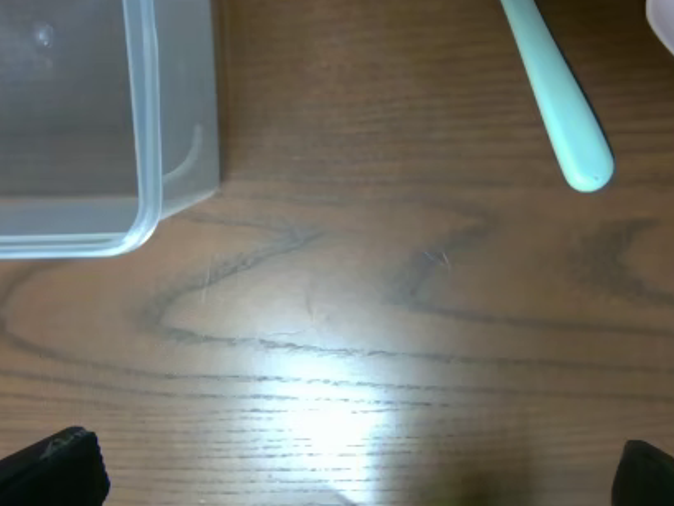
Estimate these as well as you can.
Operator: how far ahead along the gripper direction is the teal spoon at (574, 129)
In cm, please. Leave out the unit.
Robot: 17.4
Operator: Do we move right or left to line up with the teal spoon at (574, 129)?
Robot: right
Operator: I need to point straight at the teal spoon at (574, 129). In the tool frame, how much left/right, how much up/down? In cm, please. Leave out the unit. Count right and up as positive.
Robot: [9.9, 3.5]
